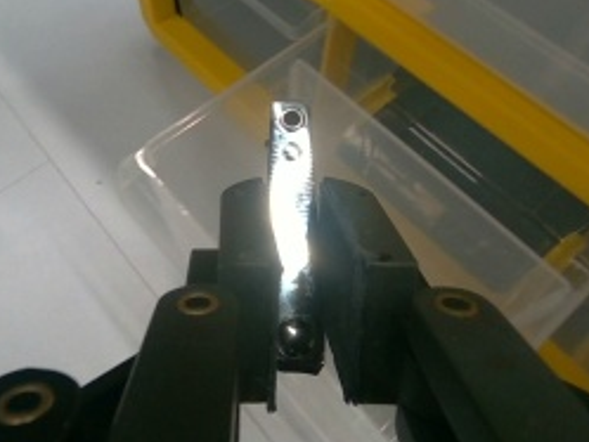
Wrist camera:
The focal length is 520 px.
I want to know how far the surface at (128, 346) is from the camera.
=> Roughly 9 in.
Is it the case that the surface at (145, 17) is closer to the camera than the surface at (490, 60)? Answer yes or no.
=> No.
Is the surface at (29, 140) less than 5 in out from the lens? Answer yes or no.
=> No.
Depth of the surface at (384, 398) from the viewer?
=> I'd estimate 3 in.
